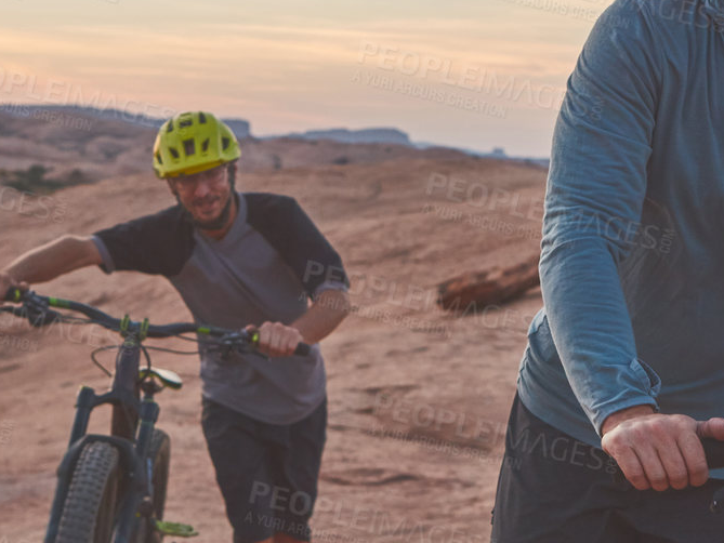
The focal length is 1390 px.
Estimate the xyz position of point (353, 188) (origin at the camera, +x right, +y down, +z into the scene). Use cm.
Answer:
(-15, -151, 2551)

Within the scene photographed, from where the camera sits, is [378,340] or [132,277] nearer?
[378,340]

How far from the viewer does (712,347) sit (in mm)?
2442

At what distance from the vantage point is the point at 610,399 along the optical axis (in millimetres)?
1980

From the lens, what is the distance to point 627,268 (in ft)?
8.22

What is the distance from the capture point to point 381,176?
1046 inches

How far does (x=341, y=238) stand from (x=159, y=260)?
1549cm

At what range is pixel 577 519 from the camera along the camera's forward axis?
253 cm

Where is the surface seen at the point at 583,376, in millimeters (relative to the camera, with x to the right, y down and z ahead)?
(331, 157, 2048)

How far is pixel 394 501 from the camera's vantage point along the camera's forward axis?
925 centimetres

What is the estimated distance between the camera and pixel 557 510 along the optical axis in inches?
100

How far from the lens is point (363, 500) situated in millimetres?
9260

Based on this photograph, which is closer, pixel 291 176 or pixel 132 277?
pixel 132 277

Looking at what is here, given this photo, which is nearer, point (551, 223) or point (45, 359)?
point (551, 223)

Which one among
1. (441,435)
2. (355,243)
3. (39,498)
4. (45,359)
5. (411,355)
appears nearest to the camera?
(39,498)

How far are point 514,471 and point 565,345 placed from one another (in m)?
0.58

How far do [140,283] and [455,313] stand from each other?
17.2 ft

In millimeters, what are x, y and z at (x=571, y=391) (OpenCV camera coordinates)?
(377, 215, 2471)

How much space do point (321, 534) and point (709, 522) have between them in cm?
604

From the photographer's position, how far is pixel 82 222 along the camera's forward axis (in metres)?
24.3

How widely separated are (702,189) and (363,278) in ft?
52.2

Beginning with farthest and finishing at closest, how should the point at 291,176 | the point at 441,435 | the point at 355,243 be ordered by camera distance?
1. the point at 291,176
2. the point at 355,243
3. the point at 441,435

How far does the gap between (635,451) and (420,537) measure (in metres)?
6.70
